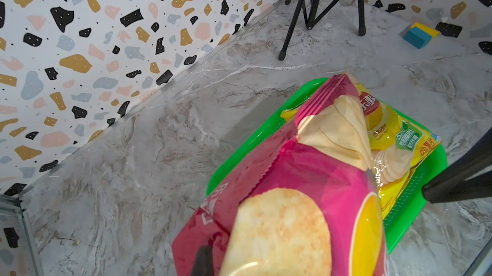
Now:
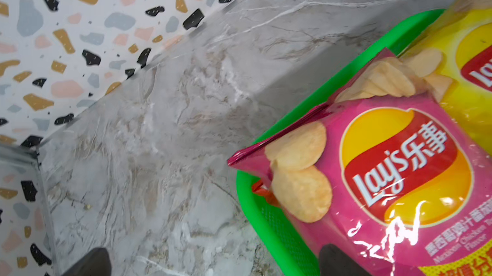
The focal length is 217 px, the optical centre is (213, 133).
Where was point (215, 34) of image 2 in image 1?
[182, 88]
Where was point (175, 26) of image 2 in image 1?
[150, 83]
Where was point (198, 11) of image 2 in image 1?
[168, 71]
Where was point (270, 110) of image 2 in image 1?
[228, 146]
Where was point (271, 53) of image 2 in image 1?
[226, 103]
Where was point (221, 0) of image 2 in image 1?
[186, 62]
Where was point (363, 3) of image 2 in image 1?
[286, 67]
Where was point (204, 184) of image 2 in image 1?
[182, 208]
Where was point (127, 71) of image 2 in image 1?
[108, 120]
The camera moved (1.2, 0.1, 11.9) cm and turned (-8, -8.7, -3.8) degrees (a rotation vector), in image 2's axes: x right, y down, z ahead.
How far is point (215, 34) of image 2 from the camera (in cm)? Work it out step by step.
Match in image 1: (182, 88)
Lens distortion: small, but non-square pixels can throw off triangulation
Depth by eye ≈ 50.6 cm
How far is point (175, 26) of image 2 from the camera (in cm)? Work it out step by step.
Match in image 1: (150, 83)
Lens distortion: small, but non-square pixels can throw off triangulation
Depth by eye ≈ 51.5 cm
